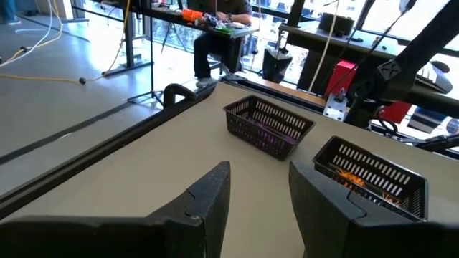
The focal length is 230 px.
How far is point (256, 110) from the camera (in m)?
0.526
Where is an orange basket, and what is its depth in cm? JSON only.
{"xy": [191, 15], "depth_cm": 188.6}
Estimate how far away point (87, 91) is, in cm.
228.8
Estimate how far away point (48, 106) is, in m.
1.980
